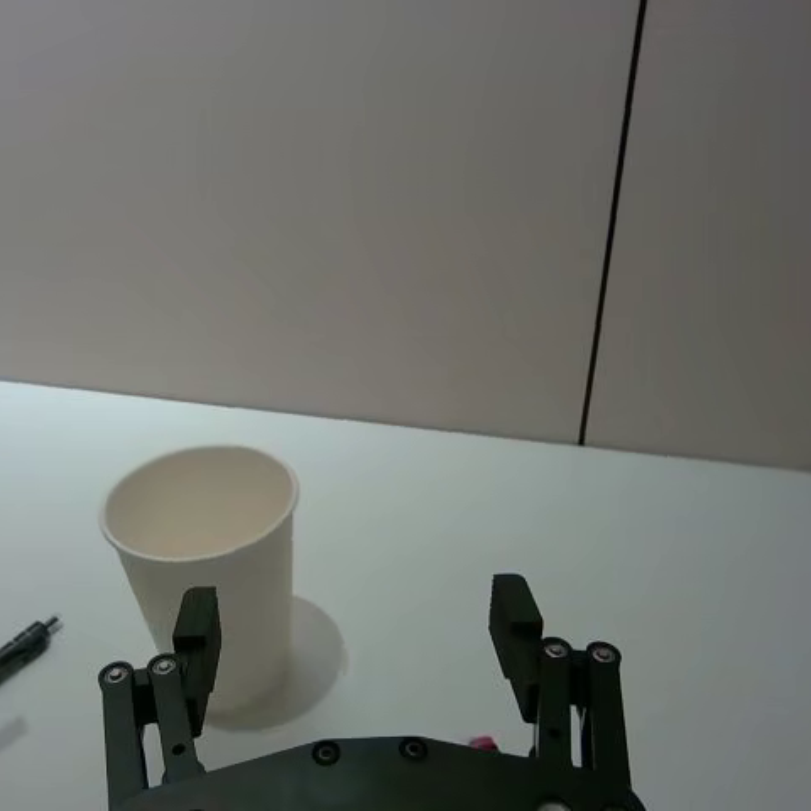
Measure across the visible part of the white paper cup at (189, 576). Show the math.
Real span ≈ 7.3 cm
Opposite edges: (127, 573), (291, 582)
Span in the image = √((291 − 127)² + (582 − 573)²) = 164 px
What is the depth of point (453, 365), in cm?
52.2
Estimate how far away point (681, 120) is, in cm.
39.4
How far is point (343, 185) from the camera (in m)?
0.475
